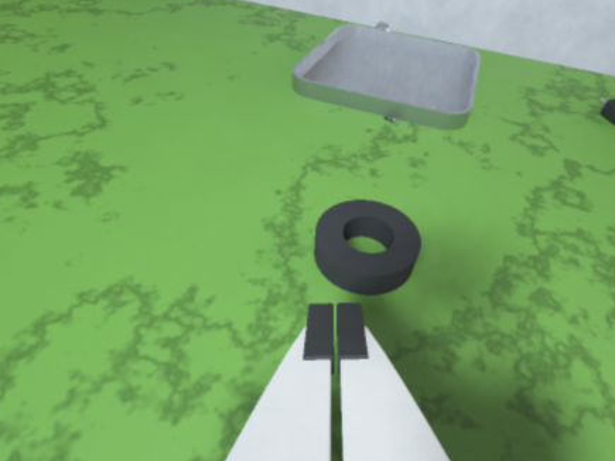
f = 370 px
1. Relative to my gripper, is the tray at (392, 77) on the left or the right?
Right.
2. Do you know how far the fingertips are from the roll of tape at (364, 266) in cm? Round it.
~6 cm.
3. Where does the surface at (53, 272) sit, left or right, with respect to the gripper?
Left.
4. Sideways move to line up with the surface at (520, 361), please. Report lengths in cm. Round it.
10 cm right.
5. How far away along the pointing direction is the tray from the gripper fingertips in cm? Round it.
~35 cm.
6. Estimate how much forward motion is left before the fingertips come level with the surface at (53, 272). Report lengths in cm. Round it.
~6 cm.
